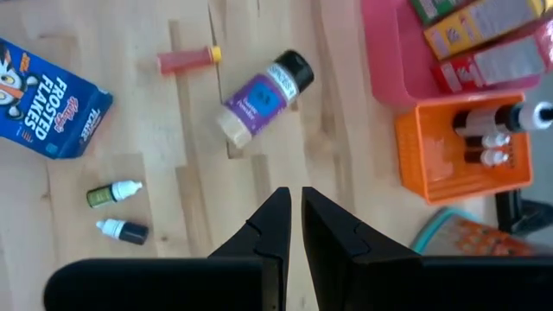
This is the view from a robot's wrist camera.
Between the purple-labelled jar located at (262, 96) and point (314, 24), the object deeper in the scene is point (314, 24).
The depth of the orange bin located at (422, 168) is 303 millimeters.
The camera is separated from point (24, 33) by 267 millimeters.
